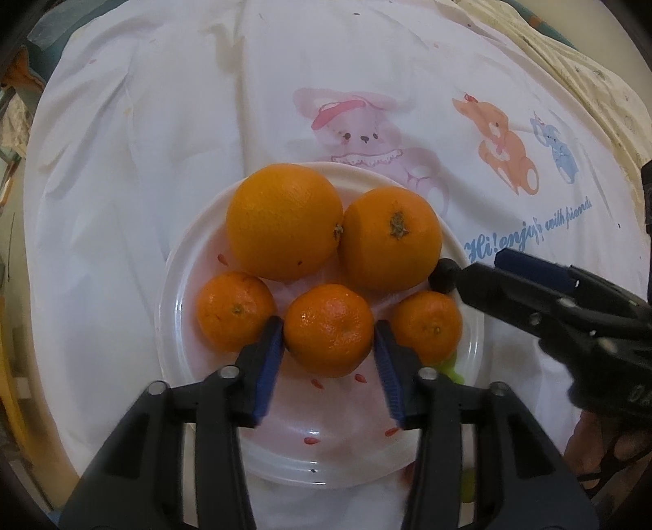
From the camera's point of view, is the small dark fruit at pixel (443,274) more than 2 inches away? Answer in JSON.
Answer: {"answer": true}
Looking at this photo, what's the depth of pixel (339,452)? [inches] Answer in JSON.
Answer: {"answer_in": 4.5}
So how much further back is pixel (513,122) than pixel (530,312), then? [inches] Answer in JSON.
Answer: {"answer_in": 5.9}
